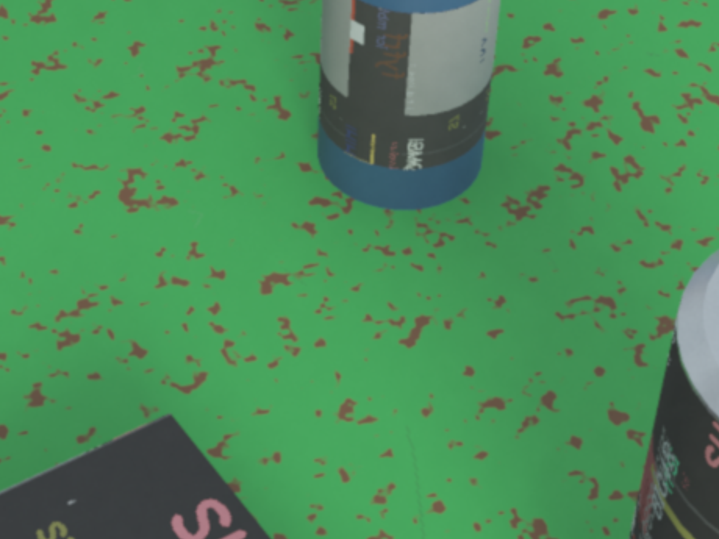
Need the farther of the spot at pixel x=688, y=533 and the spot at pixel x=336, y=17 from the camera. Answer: The spot at pixel x=336, y=17
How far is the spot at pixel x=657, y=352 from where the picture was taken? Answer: 21.1 in
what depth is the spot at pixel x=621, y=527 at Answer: 19.5 in
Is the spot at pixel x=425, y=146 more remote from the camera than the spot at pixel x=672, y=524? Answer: Yes
